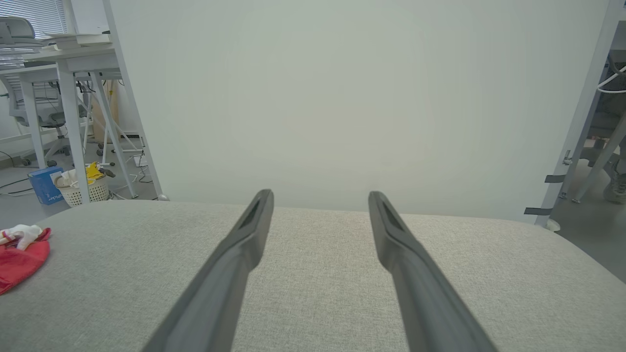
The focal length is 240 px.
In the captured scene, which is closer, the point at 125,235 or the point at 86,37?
the point at 125,235

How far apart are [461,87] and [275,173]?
528mm

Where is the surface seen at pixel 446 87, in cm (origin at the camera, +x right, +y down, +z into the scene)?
(31.1, -20.2, 54.1)

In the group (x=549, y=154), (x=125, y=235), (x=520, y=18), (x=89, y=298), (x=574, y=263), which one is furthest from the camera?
(x=549, y=154)

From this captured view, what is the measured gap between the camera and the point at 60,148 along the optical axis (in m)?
2.25

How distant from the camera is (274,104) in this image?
2.112ft

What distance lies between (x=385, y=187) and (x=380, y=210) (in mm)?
600

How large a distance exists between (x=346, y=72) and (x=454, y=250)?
44.1 centimetres

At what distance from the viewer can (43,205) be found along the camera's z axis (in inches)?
53.34

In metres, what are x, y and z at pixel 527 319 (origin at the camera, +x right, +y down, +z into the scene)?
(0.236, 0.158, 0.248)

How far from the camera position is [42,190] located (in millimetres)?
1349

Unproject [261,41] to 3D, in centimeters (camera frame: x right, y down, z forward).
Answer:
(-12.3, -33.0, 58.6)

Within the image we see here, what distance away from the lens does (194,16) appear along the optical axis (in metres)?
0.59

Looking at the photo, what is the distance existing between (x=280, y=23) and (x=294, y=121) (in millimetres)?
233

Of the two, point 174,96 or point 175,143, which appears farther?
point 175,143

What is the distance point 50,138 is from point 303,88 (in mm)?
3112

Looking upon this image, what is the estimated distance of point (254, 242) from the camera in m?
0.09

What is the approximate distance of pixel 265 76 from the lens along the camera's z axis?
24.33 inches

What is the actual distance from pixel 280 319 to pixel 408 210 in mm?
526

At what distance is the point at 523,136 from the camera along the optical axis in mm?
547

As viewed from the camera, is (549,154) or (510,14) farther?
(549,154)

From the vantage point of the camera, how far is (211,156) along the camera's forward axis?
0.76 meters

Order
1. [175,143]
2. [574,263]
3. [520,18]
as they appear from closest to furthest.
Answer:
[574,263] < [520,18] < [175,143]
